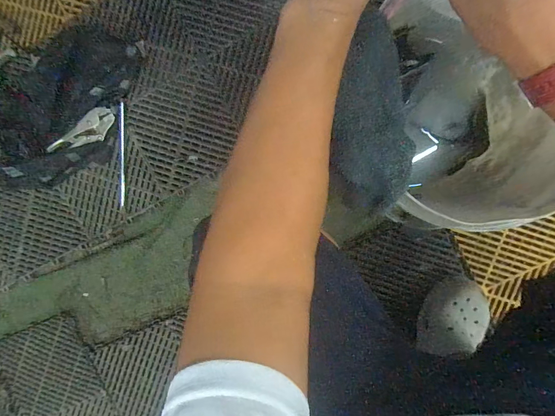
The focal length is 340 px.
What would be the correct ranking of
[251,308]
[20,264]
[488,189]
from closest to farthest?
1. [251,308]
2. [488,189]
3. [20,264]

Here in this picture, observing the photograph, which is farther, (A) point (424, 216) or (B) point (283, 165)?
(A) point (424, 216)

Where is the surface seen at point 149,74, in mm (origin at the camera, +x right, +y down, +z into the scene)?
(-250, -262, 652)

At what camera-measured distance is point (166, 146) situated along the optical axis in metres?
0.672

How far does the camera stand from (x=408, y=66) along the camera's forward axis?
0.575 meters

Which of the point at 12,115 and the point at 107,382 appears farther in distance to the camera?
the point at 107,382

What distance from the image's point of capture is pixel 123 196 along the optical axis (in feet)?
2.248

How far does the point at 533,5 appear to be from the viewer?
8.55 inches

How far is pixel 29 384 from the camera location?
73.0 cm

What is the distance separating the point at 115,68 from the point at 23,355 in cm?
64.9

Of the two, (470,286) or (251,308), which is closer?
(251,308)

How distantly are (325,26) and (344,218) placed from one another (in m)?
0.456

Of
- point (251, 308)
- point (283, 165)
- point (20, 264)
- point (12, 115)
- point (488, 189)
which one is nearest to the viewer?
point (251, 308)

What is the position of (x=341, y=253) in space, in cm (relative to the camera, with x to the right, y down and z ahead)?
(12.8, 9.3, 69.6)

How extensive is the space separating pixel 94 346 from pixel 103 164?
0.405 metres

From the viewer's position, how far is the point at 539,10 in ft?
0.711

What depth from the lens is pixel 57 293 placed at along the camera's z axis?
720mm

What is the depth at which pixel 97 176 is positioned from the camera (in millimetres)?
679

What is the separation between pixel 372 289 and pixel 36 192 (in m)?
0.720

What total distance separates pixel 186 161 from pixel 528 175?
55.3 centimetres

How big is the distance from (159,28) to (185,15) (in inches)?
2.20

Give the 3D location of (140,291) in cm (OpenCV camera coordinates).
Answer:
(-30.2, 18.3, 73.0)

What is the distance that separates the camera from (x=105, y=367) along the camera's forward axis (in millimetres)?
735
